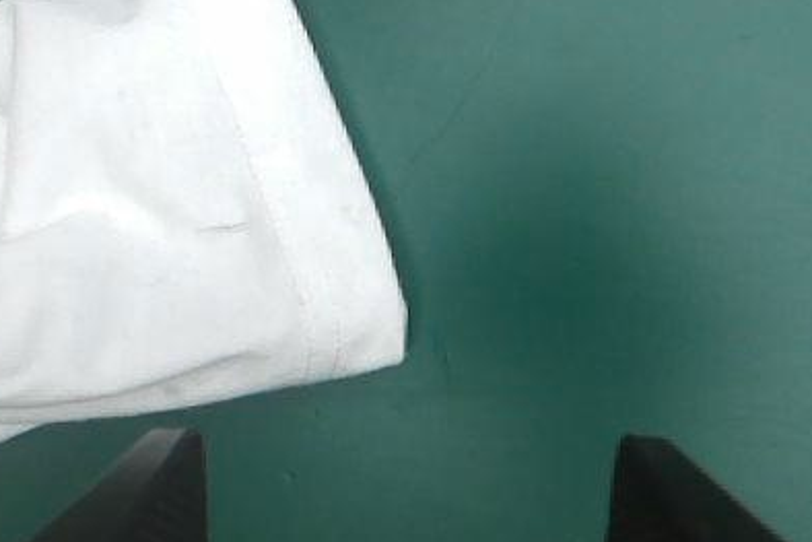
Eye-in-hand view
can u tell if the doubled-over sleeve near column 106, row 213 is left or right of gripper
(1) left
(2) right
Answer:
1
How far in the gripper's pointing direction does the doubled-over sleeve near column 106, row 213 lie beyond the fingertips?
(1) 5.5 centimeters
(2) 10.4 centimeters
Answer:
2
